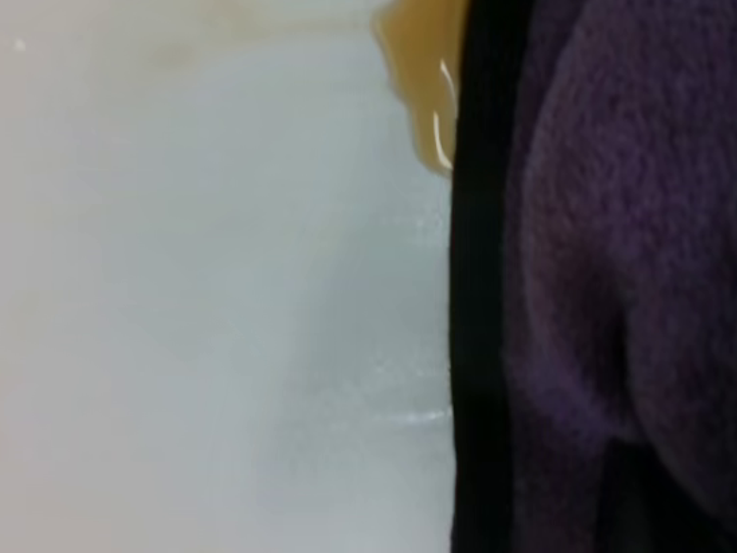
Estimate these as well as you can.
Q1. Please tell me the depth of the spot at pixel x=470, y=26 as seen from the camera. A rough figure will do. Tell me briefly.
A1. The depth is 0.12 metres.

Q2. Estimate the camera's range to the spot at pixel x=474, y=259. A rough figure will do. Tell me briefly.
A2. About 0.13 metres from the camera.

Q3. For this image, determine the depth of the spot at pixel x=278, y=330. A rough figure will do. Tell me briefly.
A3. Roughly 0.14 metres.

Q4. Is the spot at pixel x=224, y=497 further away from the camera than the spot at pixel x=394, y=141? (Y/N)
A4. Y

Q5. Tell me how far into the scene the spot at pixel x=634, y=446 sits, measured from the camera. A rough figure will do. Tell me briefly.
A5. I'd estimate 0.11 metres.

